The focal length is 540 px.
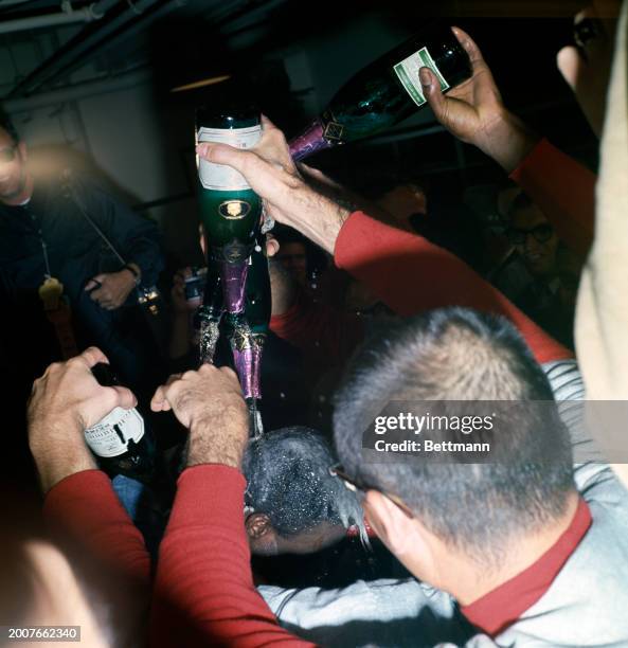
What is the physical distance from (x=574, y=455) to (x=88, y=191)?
89.3 inches

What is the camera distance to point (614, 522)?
0.79 m

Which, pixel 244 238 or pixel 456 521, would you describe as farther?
pixel 244 238

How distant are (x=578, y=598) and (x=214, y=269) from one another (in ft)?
2.94

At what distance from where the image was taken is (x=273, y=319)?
1.73 m

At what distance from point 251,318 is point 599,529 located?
80 centimetres

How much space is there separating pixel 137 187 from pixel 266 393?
283 cm

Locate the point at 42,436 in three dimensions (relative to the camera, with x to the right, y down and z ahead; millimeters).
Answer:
(-540, 224, 1077)

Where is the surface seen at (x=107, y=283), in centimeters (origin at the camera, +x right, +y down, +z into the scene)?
(-87, -17, 227)

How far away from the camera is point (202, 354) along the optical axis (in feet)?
4.11

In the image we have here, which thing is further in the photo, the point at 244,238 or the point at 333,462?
the point at 333,462

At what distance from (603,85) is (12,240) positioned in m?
2.33

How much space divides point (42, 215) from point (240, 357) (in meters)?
1.58

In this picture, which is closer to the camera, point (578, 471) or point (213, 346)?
point (578, 471)

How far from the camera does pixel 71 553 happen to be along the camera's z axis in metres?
0.95

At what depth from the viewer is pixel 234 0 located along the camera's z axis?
8.95ft

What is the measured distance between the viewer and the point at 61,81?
13.2 feet

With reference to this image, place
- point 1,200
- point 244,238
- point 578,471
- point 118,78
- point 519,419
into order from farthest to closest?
point 118,78
point 1,200
point 244,238
point 578,471
point 519,419

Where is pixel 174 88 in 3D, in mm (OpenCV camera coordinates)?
(-1009, -1700, 3906)

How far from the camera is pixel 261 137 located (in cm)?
109

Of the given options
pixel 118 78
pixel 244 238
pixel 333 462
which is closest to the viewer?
pixel 244 238

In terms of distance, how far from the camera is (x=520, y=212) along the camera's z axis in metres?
2.65

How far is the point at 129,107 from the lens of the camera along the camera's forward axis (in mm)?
4320
